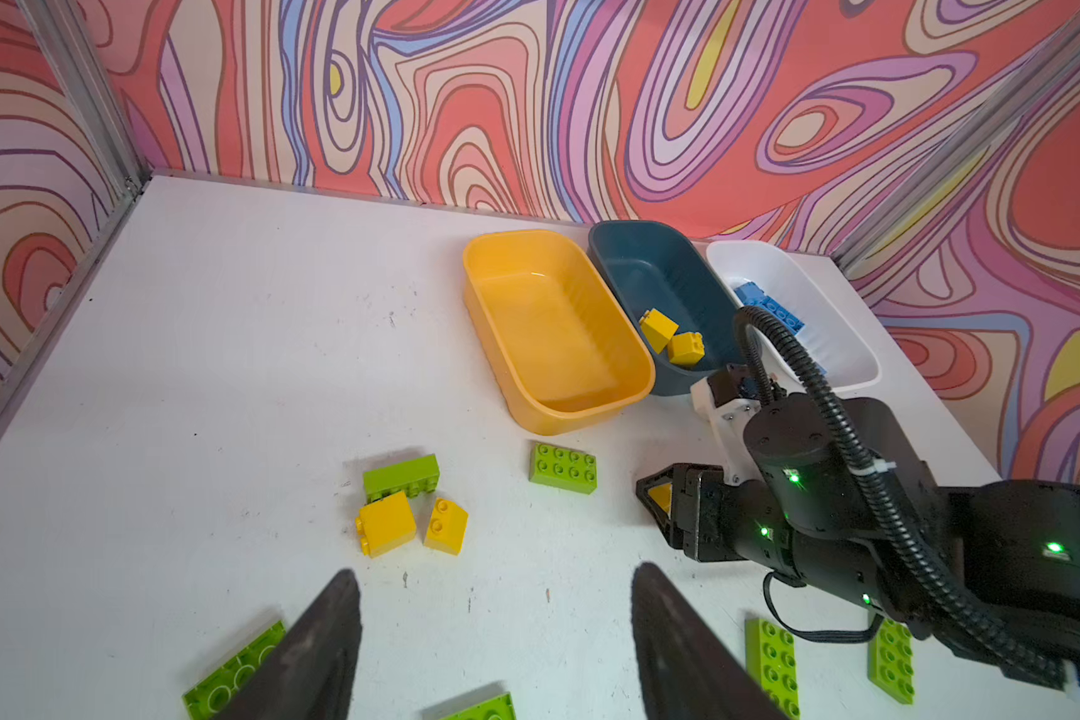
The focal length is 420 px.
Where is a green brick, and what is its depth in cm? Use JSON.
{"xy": [560, 467], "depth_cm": 41.2}
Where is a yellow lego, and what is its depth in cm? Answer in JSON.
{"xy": [384, 522], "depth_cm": 34.1}
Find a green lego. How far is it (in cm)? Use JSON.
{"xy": [770, 642], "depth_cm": 36.3}
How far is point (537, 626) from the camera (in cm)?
35.1
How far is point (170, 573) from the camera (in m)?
0.32
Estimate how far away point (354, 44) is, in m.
0.50
